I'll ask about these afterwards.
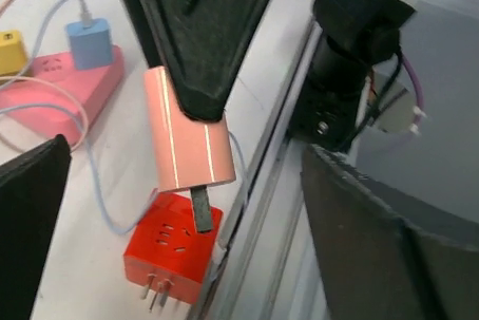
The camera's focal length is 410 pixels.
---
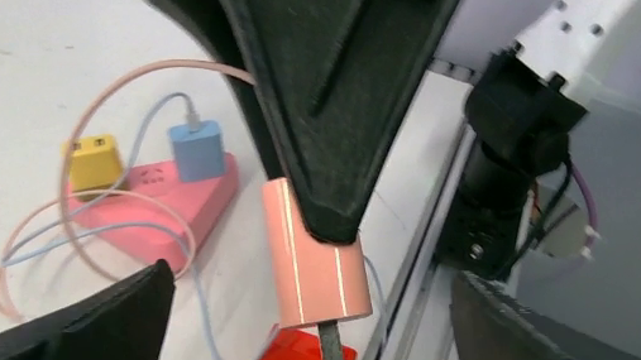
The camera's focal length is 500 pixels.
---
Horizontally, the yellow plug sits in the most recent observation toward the left.
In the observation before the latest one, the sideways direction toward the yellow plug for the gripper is left.
